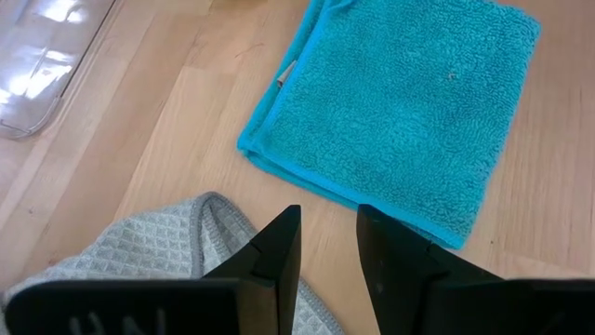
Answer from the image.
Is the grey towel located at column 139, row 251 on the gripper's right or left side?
left

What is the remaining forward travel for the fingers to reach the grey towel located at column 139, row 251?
~4.9 centimeters

